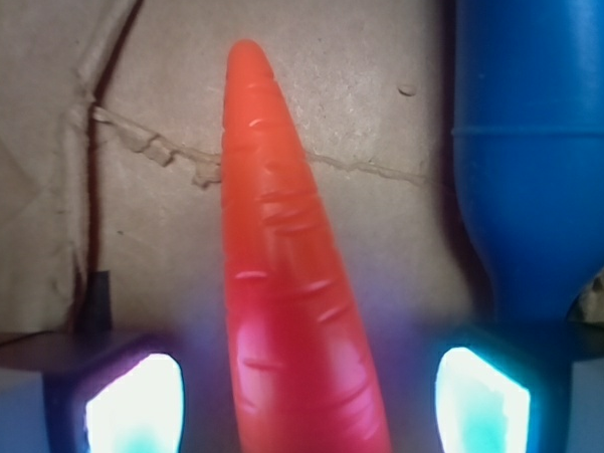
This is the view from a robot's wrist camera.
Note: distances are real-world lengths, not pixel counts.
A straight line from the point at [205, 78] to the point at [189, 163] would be 19 mm long.
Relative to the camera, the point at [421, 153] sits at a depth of 76 mm.
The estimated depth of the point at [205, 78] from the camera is 71 mm.
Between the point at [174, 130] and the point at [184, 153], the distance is 5 mm.
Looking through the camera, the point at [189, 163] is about 72 mm away.
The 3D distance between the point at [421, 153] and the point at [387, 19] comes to 31 mm.
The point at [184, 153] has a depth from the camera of 72 mm.
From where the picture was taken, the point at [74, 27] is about 66 mm away.
